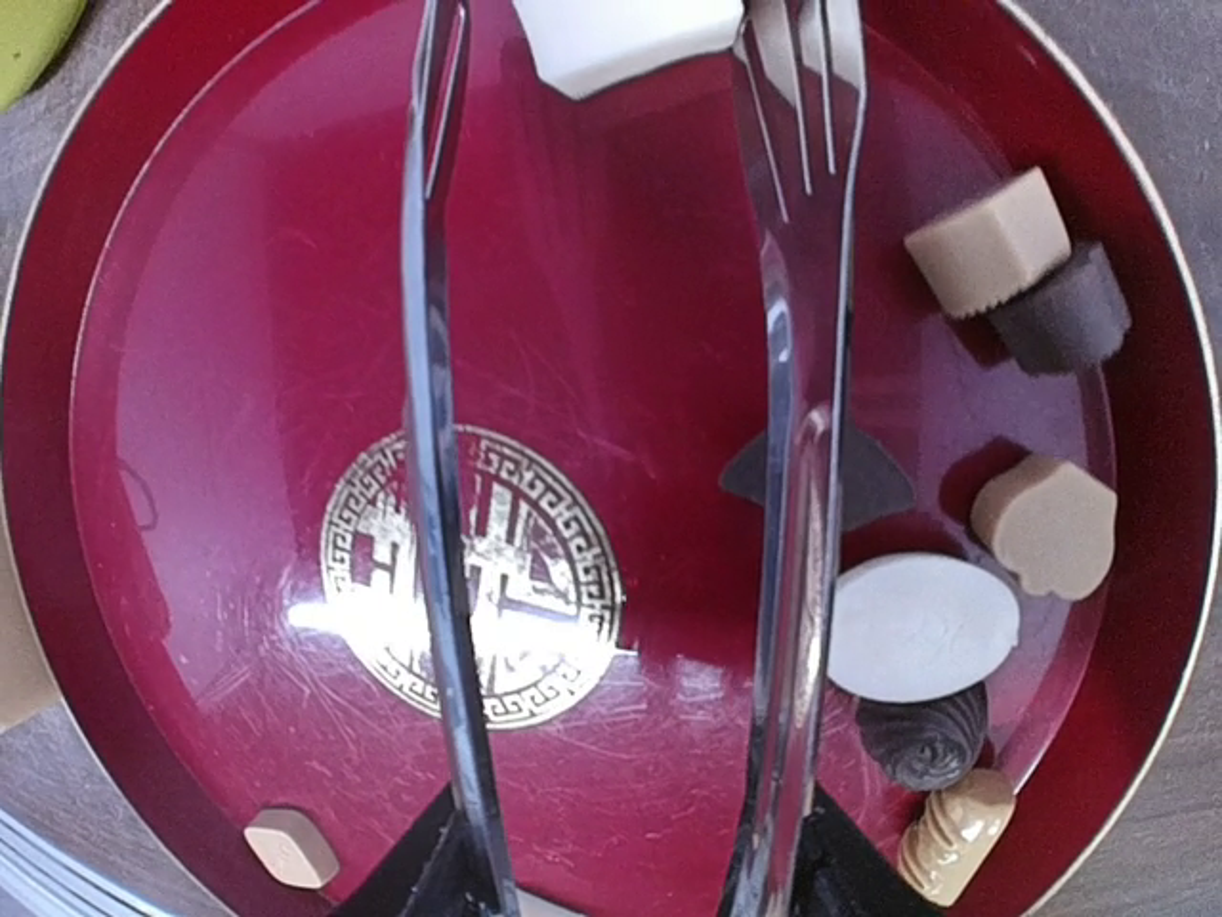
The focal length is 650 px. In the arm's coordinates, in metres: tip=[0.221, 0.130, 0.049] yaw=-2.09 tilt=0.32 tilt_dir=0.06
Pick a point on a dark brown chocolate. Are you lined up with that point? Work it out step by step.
Dark brown chocolate: at (1062, 325)
Spot straight below the gripper: (663, 687)
Gap right in the picture ~ 0.068 m
Gap up in the picture ~ 0.073 m
Picture right, in the arm's axes = (cos(yaw), sin(yaw)) = (cos(-2.09), sin(-2.09)) = (-0.496, -0.868)
Picture up, in the arm's axes = (-sin(yaw), cos(yaw)) = (0.868, -0.496)
Move = gap right * picture right + gap up * picture up = 0.068 * (-0.496, -0.868) + 0.073 * (0.868, -0.496) = (0.030, -0.095) m
New position = tip + move = (0.221, 0.130) + (0.030, -0.095) = (0.251, 0.035) m
Distance to move = sqrt(0.030**2 + (-0.095)**2) = 0.100 m
Lined up (within 0.02 m)? 0.100 >= 0.02, so no
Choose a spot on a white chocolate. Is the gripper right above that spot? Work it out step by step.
White chocolate: at (592, 46)
Spot straight below the gripper: (663, 687)
Gap right in the picture ~ -0.010 m
Gap up in the picture ~ 0.128 m
Picture right, in the arm's axes = (cos(yaw), sin(yaw)) = (cos(-2.09), sin(-2.09)) = (-0.496, -0.868)
Picture up, in the arm's axes = (-sin(yaw), cos(yaw)) = (0.868, -0.496)
Move = gap right * picture right + gap up * picture up = -0.010 * (-0.496, -0.868) + 0.128 * (0.868, -0.496) = (0.116, -0.055) m
New position = tip + move = (0.221, 0.130) + (0.116, -0.055) = (0.337, 0.075) m
Distance to move = sqrt(0.116**2 + (-0.055)**2) = 0.128 m
Lined up (within 0.02 m)? 0.128 >= 0.02, so no
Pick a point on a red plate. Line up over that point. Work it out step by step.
Red plate: at (205, 362)
Spot straight below the gripper: (663, 687)
Gap right in the picture ~ -0.109 m
Gap up in the picture ~ 0.072 m
Picture right, in the arm's axes = (cos(yaw), sin(yaw)) = (cos(-2.09), sin(-2.09)) = (-0.496, -0.868)
Picture up, in the arm's axes = (-sin(yaw), cos(yaw)) = (0.868, -0.496)
Move = gap right * picture right + gap up * picture up = -0.109 * (-0.496, -0.868) + 0.072 * (0.868, -0.496) = (0.117, 0.059) m
New position = tip + move = (0.221, 0.130) + (0.117, 0.059) = (0.338, 0.189) m
Distance to move = sqrt(0.117**2 + 0.059**2) = 0.131 m
Lined up before the move (within 0.02 m)? 0.131 >= 0.02, so no
